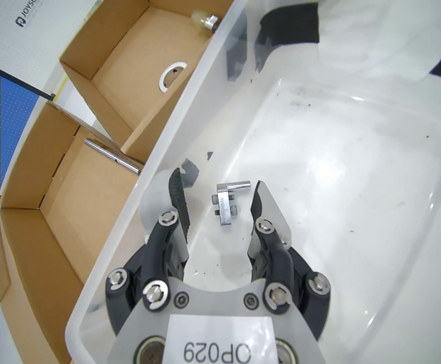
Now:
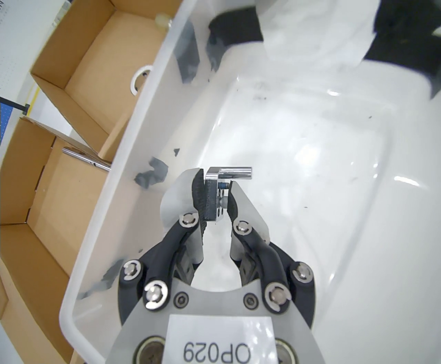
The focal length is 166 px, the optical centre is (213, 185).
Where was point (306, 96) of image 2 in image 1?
[354, 106]
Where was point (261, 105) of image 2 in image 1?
[302, 112]
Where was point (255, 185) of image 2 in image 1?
[290, 198]
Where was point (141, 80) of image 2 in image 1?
[171, 76]
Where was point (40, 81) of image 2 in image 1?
[69, 70]
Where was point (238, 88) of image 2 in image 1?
[276, 91]
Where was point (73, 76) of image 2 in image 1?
[102, 68]
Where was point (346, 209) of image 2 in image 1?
[392, 237]
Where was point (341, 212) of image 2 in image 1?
[386, 240]
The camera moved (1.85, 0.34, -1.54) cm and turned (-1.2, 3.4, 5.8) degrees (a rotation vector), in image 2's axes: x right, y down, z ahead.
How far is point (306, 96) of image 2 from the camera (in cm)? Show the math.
Same point in image 1: (354, 106)
Lens distortion: too large to triangulate
Depth by eye ~ 16.9 cm
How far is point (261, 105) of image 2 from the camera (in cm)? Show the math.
Same point in image 1: (302, 112)
Lens distortion: small
Corrected for the turn = (302, 112) rotated by (1.2, -3.4, -5.8) degrees = (283, 102)
Shift in x = 283 - 261 = 22 px
Pixels from centre = 283 - 213 = 70 px
Depth = (focal length * move right - pixels from centre * move ahead) / shift = (166 * 1.85 - 70 * (-1.54)) / 22 = (307.1 - (-107.8)) / 22 = 414.9 / 22 = 18.9 cm
